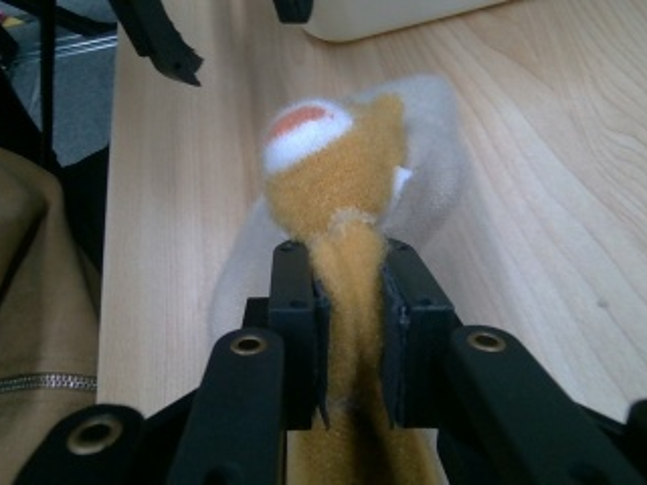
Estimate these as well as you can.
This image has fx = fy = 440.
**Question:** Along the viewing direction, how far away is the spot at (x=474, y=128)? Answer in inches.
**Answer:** approximately 9.5 inches

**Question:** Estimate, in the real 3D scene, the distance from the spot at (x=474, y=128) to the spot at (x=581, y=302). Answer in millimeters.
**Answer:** approximately 104 millimeters

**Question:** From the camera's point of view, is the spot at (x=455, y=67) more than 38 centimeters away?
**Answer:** nope

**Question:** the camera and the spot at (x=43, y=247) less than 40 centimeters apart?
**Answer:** yep

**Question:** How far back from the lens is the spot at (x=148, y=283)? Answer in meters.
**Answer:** approximately 0.224 meters

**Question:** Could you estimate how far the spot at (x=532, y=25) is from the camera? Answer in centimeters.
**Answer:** approximately 26.8 centimeters

